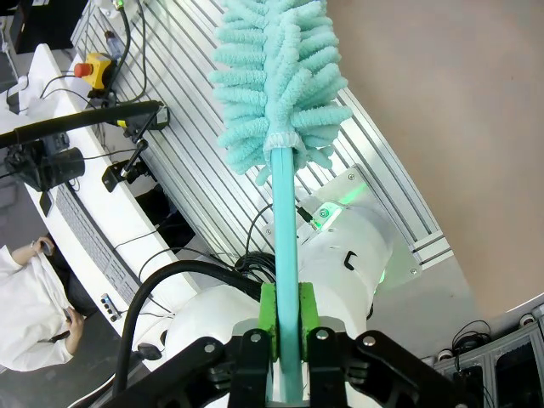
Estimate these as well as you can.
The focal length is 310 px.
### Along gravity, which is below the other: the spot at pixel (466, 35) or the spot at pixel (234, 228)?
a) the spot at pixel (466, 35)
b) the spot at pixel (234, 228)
b) the spot at pixel (234, 228)

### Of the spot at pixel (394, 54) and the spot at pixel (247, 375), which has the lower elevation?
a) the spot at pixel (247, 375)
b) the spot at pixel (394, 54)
b) the spot at pixel (394, 54)

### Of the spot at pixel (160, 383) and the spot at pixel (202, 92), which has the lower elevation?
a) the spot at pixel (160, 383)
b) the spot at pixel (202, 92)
b) the spot at pixel (202, 92)

